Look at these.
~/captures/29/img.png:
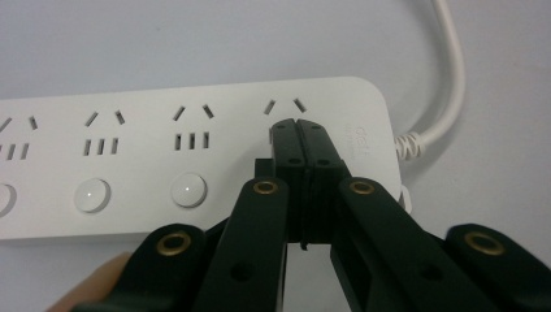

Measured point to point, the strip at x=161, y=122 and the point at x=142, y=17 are 10.9 cm apart.
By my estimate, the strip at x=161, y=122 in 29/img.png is 13.3 cm from the camera.
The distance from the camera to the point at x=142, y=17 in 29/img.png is 19.5 cm.
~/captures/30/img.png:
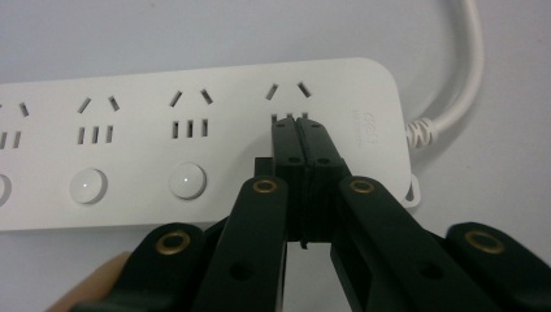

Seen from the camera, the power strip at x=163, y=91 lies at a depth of 12.9 cm.
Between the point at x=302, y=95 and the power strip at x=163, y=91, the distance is 6.3 cm.
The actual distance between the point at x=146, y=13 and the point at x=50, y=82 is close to 7.5 cm.
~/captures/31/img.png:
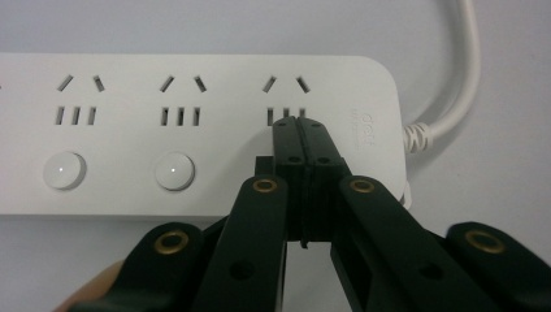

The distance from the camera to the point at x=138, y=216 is 10.6 cm.
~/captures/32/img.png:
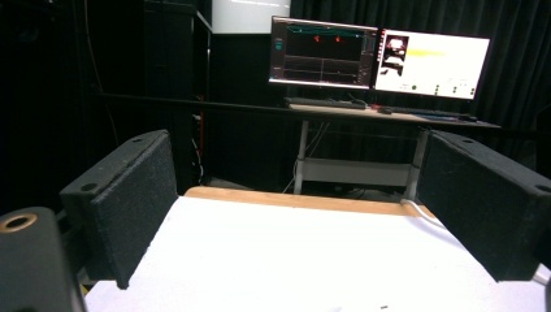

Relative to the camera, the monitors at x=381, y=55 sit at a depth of 173.4 cm.
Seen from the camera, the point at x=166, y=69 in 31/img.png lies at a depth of 12.1 cm.
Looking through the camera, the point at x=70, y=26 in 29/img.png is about 19.6 cm away.
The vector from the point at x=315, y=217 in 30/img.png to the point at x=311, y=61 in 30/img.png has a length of 7.5 cm.
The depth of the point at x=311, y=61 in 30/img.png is 12.7 cm.
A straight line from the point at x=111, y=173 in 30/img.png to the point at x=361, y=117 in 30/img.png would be 10.9 cm long.
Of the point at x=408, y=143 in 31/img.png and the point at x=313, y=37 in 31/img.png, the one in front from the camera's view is the point at x=408, y=143 in 31/img.png.
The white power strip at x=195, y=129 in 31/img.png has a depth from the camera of 11.4 cm.
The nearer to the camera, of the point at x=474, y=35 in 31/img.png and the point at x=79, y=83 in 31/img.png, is the point at x=79, y=83 in 31/img.png.
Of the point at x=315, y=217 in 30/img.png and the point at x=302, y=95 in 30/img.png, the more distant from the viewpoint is the point at x=302, y=95 in 30/img.png.
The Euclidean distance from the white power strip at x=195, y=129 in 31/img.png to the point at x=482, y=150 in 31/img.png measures 14.2 cm.
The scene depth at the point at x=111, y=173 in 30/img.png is 12.0 cm.
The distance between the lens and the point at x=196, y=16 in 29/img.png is 19.2 cm.
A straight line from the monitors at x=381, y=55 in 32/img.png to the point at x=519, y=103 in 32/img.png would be 148.8 cm long.
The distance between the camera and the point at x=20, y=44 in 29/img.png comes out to 19.3 cm.
